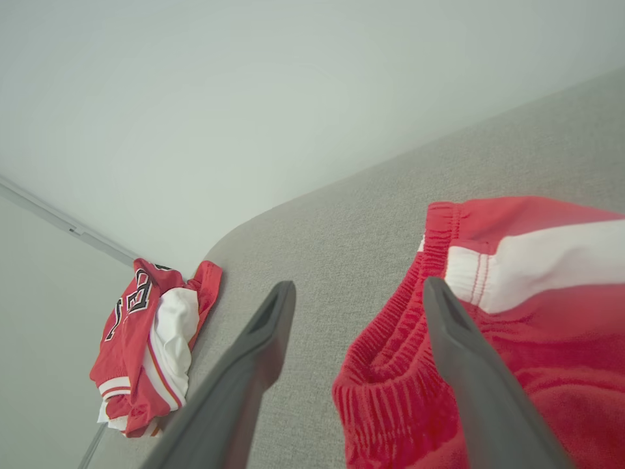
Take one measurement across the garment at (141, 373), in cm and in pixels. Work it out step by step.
Actual span ≈ 17.8 cm
Edge pixels: (123, 432), (173, 270)
Apparent span = √((173 − 123)² + (432 − 270)²) = 170 px
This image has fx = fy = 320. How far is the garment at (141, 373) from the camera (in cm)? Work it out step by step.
Depth = focal length × actual span / apparent span = 320 × 17.8 / 170 = 33.5 cm
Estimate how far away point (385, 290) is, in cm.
20.6
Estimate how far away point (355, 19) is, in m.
0.382
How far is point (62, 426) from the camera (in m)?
0.784
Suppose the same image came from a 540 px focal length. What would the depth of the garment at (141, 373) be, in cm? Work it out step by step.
Depth = focal length × actual span / apparent span = 540 × 17.8 / 170 = 56.5 cm
